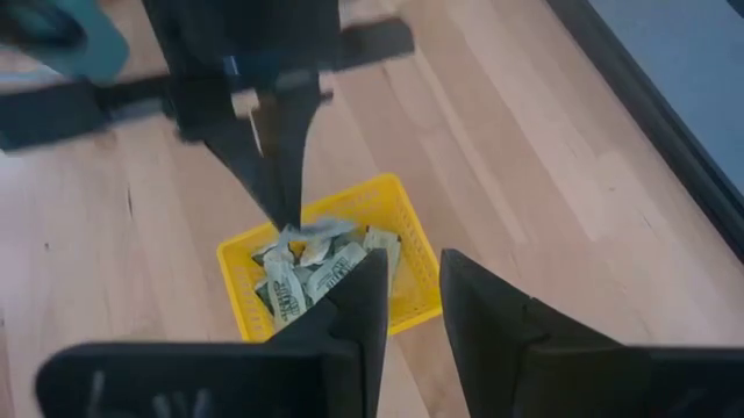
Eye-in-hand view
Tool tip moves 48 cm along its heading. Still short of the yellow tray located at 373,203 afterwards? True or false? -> False.
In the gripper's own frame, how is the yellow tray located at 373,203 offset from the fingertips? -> 0.9 cm left; 5.4 cm down; 20.8 cm forward.
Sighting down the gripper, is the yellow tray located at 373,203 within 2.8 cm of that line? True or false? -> False.
